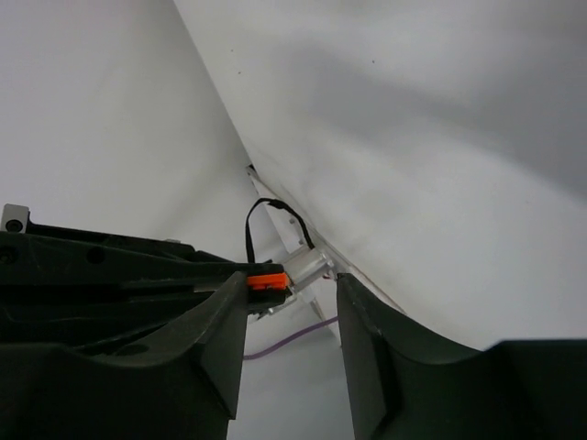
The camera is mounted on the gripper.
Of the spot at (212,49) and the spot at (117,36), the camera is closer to the spot at (212,49).
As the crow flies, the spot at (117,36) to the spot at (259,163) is 0.33m.
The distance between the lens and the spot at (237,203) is 0.92m.
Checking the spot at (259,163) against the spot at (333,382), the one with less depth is the spot at (259,163).
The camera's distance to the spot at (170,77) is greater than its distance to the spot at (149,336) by 0.63m.
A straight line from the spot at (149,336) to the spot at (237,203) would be 0.86m long.
